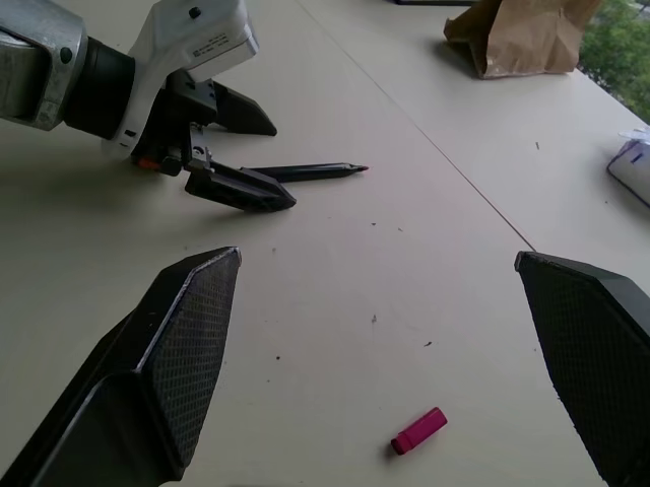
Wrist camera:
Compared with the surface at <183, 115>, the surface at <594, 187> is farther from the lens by one hundred sixty-nine millimetres.
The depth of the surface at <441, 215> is three hundred nineteen millimetres.
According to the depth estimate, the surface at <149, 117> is two hundred twenty-four millimetres from the camera.
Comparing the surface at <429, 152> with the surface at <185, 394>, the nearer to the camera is the surface at <185, 394>.
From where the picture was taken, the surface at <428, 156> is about three hundred sixty millimetres away.
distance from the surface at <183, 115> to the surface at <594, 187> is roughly three hundred ninety-three millimetres
